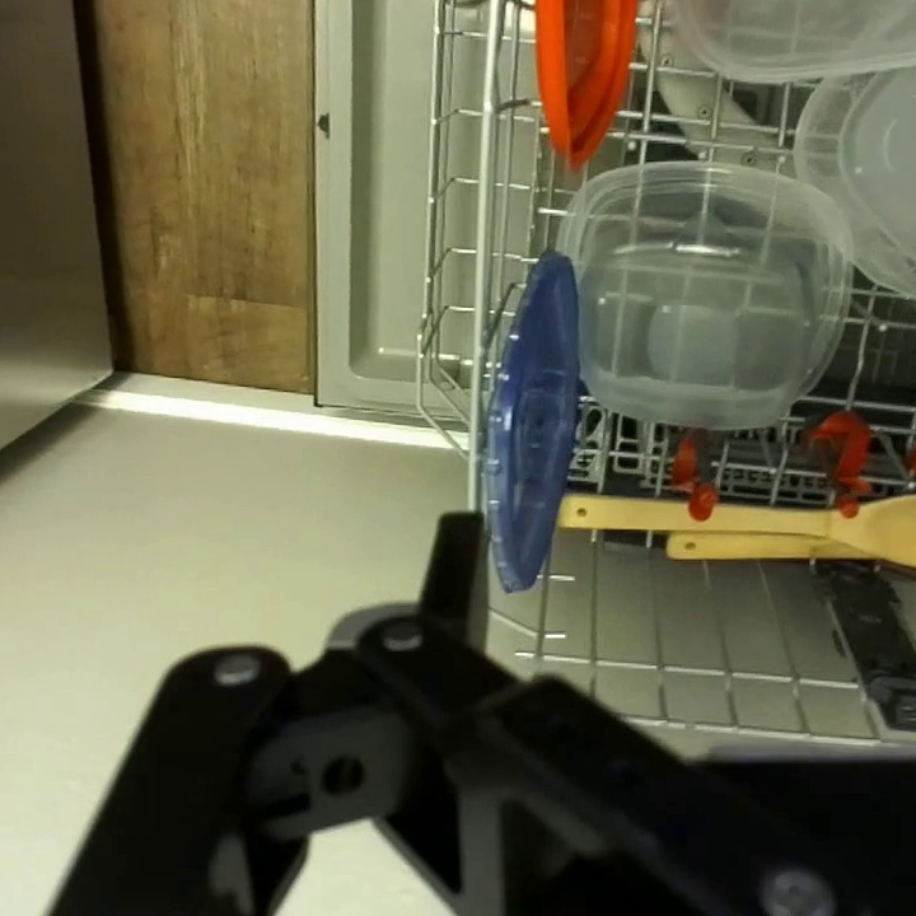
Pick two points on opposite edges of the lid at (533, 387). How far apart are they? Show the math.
Physical span ≈ 18.2 cm
Endpoints: (517, 590), (545, 253)
Span in the image = √((545 - 517)² + (590 - 253)²) = 338 px
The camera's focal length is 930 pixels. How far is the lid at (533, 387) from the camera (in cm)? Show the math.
Depth = focal length · physical span / span in the image = 930 · 18.2 / 338 = 50.1 cm
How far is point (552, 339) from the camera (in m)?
0.51
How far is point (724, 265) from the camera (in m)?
0.50
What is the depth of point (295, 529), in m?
0.92
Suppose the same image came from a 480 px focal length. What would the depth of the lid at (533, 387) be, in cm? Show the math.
Depth = focal length · physical span / span in the image = 480 · 18.2 / 338 = 25.8 cm
